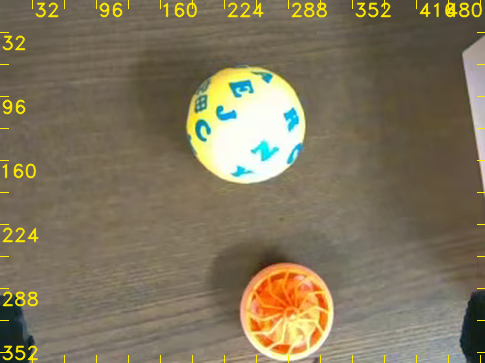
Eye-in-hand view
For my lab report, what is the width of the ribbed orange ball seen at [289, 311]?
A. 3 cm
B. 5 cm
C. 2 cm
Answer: B
